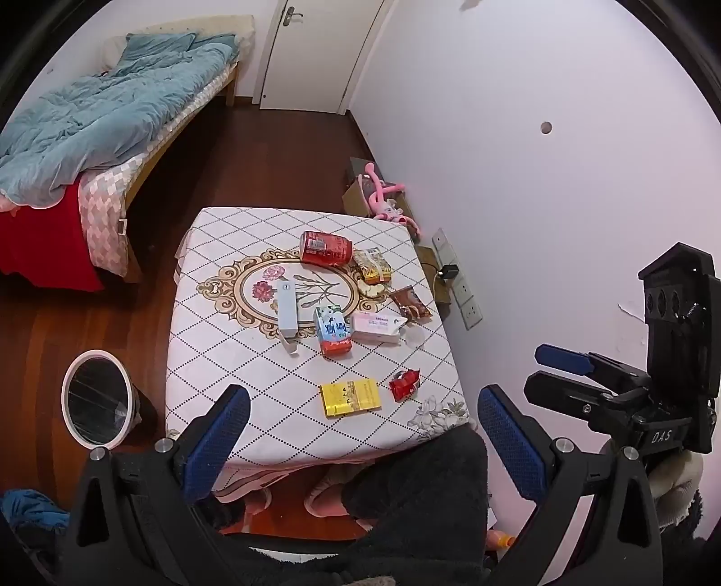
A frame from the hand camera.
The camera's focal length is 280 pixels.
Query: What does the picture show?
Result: A bedroom seen from above, with snack packets, a red can and small boxes on a cloth-covered table, a bed, a bin, and black gripper parts at the edges.
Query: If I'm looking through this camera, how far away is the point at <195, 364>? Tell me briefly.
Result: Maybe 15.6 inches.
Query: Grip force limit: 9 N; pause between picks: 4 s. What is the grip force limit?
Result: The grip force limit is 9 N.
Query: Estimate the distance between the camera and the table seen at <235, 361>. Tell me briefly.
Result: It's roughly 16.8 inches from the lens.
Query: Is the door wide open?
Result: No, it's closed.
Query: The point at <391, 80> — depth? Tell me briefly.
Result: That's 56.8 inches.
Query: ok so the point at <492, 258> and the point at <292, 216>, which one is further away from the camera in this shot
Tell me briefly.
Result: That's the point at <492, 258>.
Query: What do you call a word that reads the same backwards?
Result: A palindrome
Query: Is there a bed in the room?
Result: Yes, there is a bed in the room.
